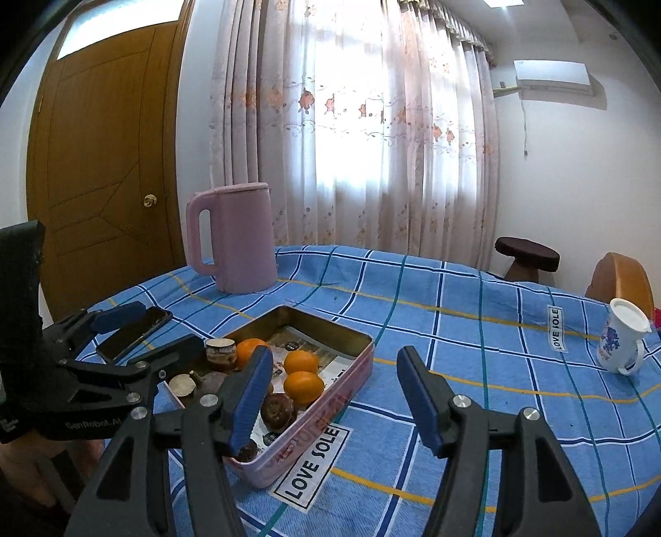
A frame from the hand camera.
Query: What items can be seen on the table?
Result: Pink jug, fruit in a tin, phone, white mug
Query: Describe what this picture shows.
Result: A gripper reaches over a table with a blue checked cloth, holding a tin of fruit, a pink jug and a white mug, in a room with a wooden door and a curtained window.
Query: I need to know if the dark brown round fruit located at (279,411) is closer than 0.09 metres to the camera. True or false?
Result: false
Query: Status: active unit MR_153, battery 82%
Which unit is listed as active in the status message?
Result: MR_153
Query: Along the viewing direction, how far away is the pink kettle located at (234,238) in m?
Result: 0.451 metres
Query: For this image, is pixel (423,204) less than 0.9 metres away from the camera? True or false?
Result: false
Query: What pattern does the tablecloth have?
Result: It has a plaid pattern of crossing lines on blue.
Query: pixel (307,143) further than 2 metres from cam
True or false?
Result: false
